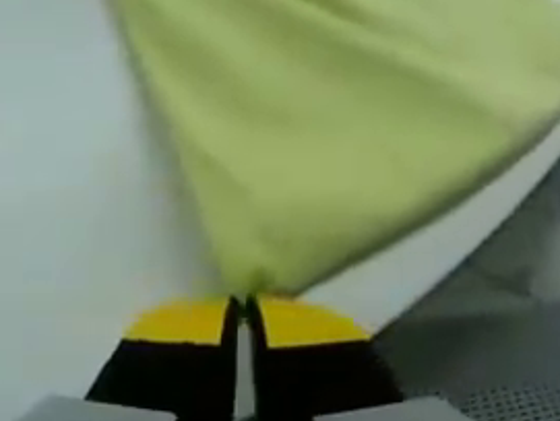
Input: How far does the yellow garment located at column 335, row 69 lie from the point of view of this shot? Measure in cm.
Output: 17.9 cm.
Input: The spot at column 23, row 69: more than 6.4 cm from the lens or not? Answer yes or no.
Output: Yes.
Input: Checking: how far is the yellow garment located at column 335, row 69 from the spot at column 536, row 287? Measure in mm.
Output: 175 mm.
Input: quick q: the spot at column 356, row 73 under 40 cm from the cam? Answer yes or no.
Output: Yes.
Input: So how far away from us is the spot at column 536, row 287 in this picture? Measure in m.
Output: 0.225 m.
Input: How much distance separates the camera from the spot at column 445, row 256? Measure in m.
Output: 0.182 m.
